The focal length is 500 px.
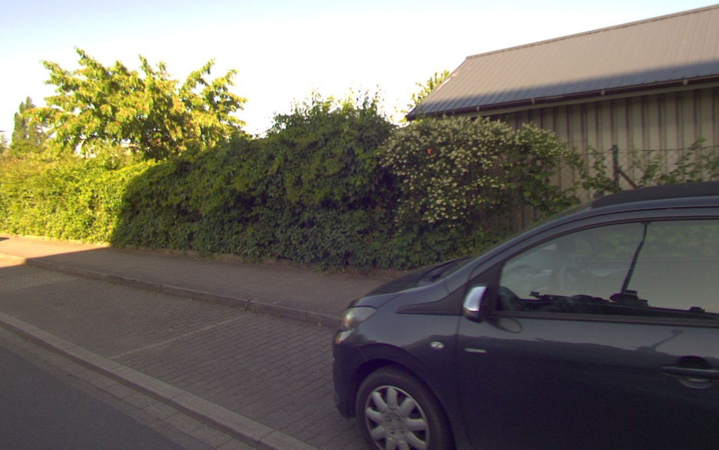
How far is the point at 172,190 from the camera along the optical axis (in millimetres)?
10146

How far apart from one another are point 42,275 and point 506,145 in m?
8.95

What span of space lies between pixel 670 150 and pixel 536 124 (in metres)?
1.54

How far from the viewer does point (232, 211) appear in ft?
29.7

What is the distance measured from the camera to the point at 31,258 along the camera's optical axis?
36.6ft

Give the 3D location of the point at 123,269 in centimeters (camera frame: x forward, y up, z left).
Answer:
(894, -79, 431)

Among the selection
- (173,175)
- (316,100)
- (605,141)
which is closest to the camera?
(605,141)

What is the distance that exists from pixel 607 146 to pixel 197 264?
6862 mm

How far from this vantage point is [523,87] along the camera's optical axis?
6742 millimetres

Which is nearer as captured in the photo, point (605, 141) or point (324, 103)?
point (605, 141)

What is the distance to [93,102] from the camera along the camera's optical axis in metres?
11.5

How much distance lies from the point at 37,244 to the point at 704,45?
15.9 meters

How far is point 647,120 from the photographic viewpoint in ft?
20.0

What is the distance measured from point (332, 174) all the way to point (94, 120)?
774 cm

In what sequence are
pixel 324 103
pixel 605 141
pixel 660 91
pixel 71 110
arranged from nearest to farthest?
pixel 660 91, pixel 605 141, pixel 324 103, pixel 71 110

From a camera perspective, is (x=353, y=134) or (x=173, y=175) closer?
(x=353, y=134)

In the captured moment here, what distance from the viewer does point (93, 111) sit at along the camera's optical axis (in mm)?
13494

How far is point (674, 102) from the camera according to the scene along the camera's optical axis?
19.4 ft

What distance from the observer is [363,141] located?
23.8 ft

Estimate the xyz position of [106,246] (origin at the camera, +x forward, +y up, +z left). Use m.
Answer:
(12.33, -0.53, 6.39)

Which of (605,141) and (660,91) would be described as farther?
(605,141)

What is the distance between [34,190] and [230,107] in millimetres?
6566

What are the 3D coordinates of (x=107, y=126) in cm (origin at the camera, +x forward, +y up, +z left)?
(1294, 257, 676)
